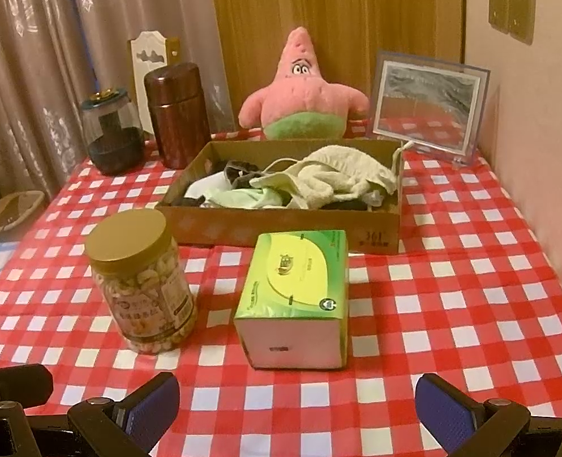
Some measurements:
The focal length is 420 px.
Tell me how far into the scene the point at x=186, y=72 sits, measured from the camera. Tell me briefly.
Relative to the camera, the point at x=186, y=72 sits at a depth of 29 inches.
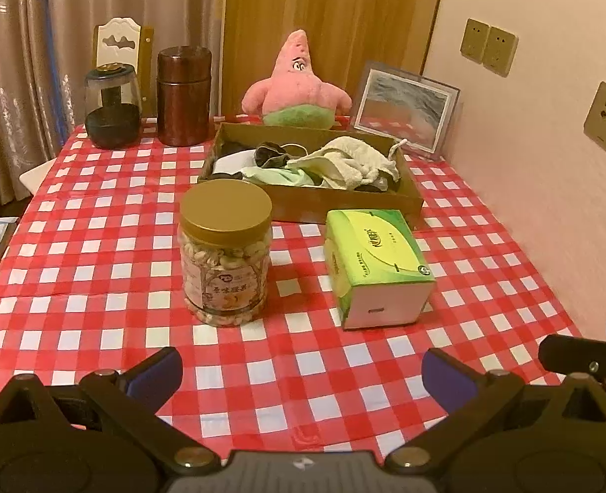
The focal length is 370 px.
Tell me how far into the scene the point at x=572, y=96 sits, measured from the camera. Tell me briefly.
Relative to the camera, the point at x=572, y=96 sits at a depth of 17 inches.
